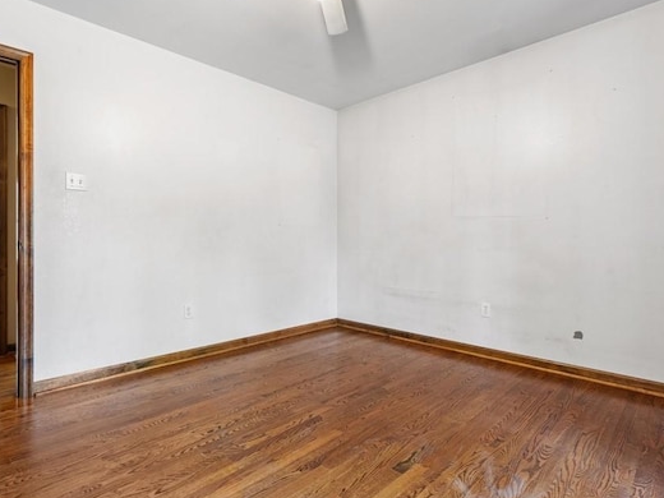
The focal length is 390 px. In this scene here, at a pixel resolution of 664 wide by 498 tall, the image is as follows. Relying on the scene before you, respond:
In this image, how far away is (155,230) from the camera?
310 cm

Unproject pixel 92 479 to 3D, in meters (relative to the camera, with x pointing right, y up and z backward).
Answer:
(-0.97, -0.94, -1.65)

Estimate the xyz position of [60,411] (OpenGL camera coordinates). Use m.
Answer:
(-1.54, -0.93, -2.30)

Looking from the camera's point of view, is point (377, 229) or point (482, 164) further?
point (377, 229)

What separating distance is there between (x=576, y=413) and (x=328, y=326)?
2674 mm

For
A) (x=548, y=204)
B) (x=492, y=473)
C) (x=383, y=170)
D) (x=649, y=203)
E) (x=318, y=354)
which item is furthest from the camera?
(x=383, y=170)

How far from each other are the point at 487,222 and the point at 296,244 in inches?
75.1

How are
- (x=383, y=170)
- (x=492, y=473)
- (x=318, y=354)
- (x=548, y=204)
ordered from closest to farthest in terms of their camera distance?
(x=492, y=473) < (x=548, y=204) < (x=318, y=354) < (x=383, y=170)

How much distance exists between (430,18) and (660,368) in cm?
271

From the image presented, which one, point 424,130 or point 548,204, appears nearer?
point 548,204

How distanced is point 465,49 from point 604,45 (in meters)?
0.94

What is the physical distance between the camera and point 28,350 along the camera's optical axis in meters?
2.53

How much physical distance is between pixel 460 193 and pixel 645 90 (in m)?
1.42

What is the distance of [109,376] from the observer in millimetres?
2863

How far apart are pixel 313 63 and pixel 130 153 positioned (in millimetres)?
1614

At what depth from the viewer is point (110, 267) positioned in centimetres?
289

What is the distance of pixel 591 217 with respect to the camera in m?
2.67

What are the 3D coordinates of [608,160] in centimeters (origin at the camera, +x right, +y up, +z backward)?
(189, 61, -259)

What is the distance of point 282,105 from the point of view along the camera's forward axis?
396cm

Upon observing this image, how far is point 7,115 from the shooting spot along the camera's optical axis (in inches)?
139

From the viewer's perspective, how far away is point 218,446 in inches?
74.4

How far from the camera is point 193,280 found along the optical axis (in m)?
3.34

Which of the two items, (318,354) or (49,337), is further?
(318,354)
